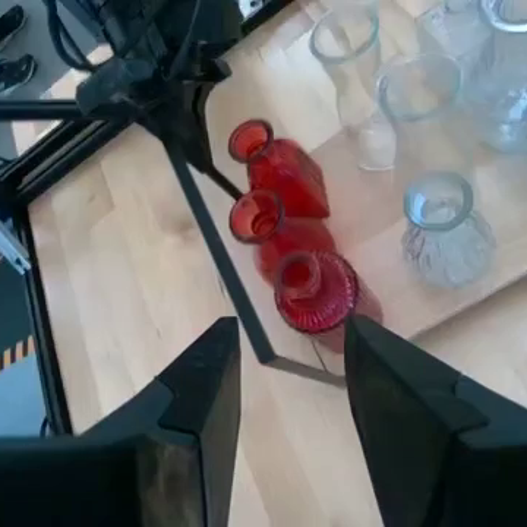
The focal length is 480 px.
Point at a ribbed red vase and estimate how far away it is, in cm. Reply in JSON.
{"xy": [286, 173], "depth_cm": 35.4}
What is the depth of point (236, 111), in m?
0.572
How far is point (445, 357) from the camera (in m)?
0.388
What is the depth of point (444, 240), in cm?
32.9
